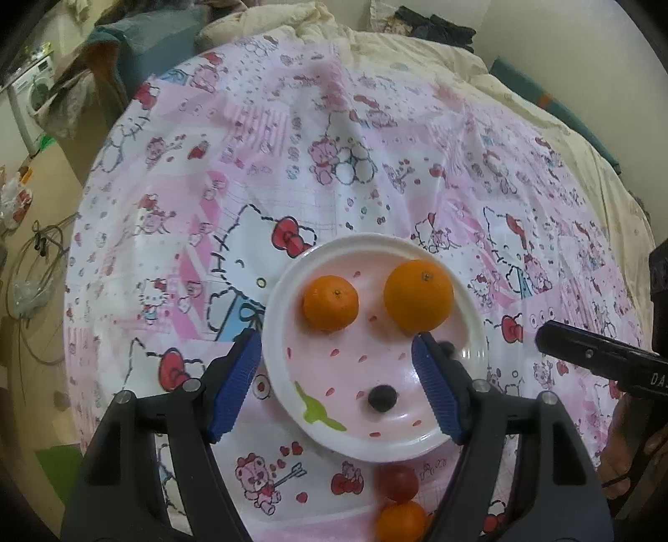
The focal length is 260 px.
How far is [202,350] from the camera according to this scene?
6.48 inches

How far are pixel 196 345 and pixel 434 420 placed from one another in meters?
0.197

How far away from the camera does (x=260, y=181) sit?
0.259 meters

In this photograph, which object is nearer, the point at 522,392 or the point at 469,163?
the point at 522,392

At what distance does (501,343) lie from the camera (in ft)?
0.733

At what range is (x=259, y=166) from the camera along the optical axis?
26.8 cm

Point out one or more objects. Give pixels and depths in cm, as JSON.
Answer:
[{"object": "oranges", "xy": [418, 295], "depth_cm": 19.4}, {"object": "plate", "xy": [288, 271], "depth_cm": 20.4}]

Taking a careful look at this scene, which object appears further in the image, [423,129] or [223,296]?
[423,129]

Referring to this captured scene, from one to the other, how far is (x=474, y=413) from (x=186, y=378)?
17.5 cm

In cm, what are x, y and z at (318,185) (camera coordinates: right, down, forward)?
(-1.8, -9.2, 27.6)

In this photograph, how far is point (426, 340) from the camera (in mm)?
104

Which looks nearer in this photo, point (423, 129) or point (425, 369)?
point (425, 369)

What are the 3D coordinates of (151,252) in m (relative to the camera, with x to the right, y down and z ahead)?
(-0.155, -0.013, 0.177)

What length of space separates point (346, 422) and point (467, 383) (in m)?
0.127

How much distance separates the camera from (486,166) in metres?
0.352

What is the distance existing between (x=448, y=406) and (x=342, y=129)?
0.334 meters

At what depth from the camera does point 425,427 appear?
0.169 meters

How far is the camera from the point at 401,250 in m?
0.244
